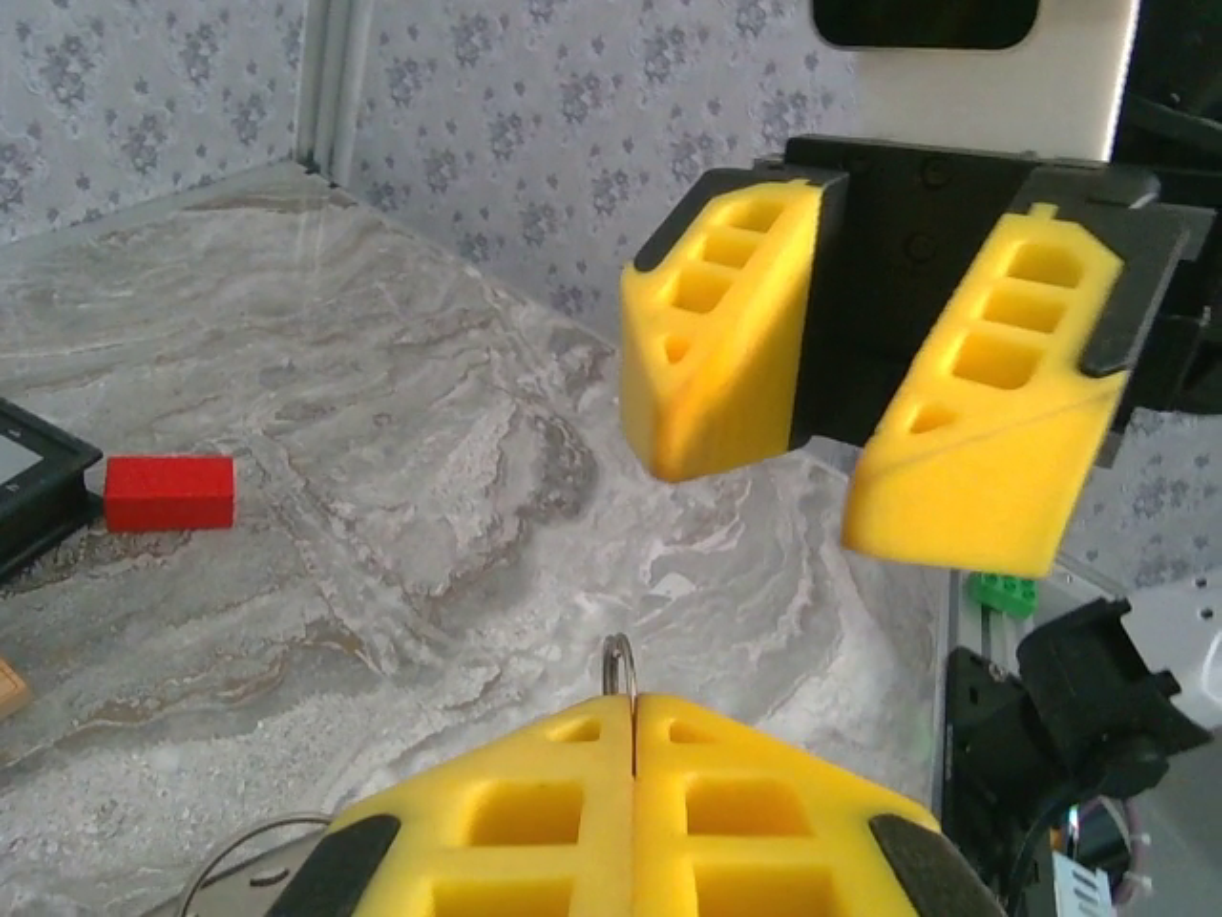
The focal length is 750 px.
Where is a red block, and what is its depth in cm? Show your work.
Position in the image: (155, 491)
Opposite edges: (168, 457), (168, 530)
Size in the image = 530 − 457 = 73 px
Real size ≈ 3.9 cm
Depth = focal length × real size ÷ size in the image = 750 × 3.9 ÷ 73 = 40.1 cm
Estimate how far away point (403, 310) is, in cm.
62.6
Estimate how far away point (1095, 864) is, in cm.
47.9
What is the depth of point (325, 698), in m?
0.376
